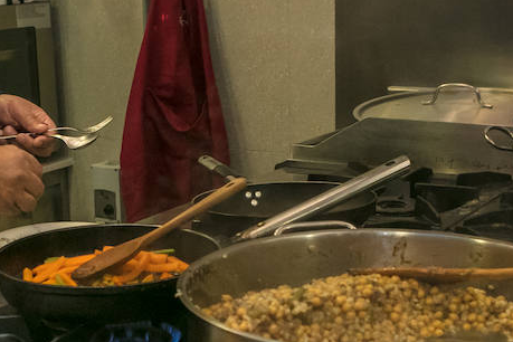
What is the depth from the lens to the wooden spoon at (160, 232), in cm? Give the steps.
Opposite edges: (73, 279), (246, 183)
True size parallel to the image plane: about 30.0 cm
Size in pixels = sqrt((246 - 73)^2 + (279 - 183)^2) = 198 px
Focal length: about 990 px
Depth = focal length * true size / size in pixels = 990 * 30.0 / 198 = 150.0 cm
